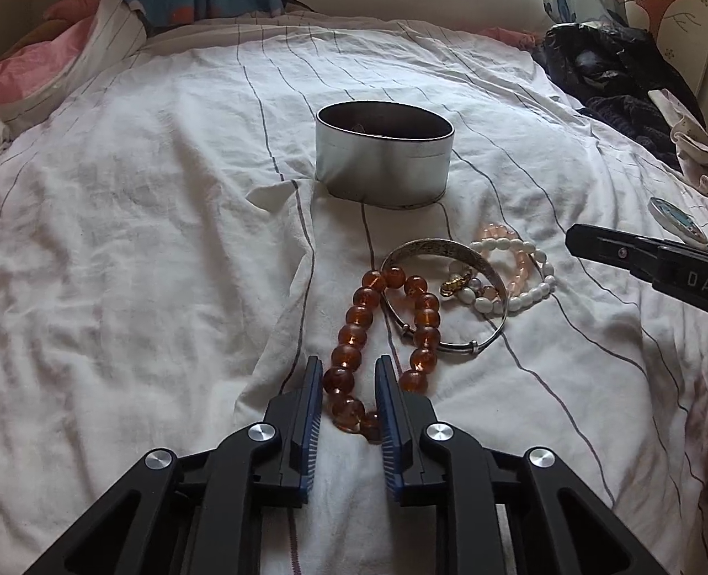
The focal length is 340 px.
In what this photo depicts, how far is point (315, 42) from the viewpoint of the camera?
59.1cm

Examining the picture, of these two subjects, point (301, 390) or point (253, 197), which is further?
point (253, 197)

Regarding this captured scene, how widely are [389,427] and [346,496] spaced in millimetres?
23

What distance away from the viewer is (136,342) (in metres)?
0.113

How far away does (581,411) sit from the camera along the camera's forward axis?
0.366 ft

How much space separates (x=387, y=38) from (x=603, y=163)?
60.5cm

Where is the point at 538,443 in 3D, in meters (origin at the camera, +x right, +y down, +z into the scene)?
(0.066, 0.055, 0.099)

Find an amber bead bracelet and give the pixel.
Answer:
[355,334]

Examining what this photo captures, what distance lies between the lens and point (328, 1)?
2.583 ft

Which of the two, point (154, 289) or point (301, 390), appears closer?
point (301, 390)

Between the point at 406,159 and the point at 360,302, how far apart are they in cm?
9.9

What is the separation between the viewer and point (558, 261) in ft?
0.667

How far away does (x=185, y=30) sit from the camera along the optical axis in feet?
1.849

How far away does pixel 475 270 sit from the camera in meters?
0.179

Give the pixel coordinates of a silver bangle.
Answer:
[449,301]

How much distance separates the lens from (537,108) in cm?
53.1

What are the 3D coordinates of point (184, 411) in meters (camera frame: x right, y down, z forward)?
(-0.056, 0.042, 0.098)

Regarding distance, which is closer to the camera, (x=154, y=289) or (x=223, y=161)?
(x=154, y=289)

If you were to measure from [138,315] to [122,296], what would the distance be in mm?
15

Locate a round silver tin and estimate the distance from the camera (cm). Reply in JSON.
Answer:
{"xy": [384, 161], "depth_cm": 19.4}
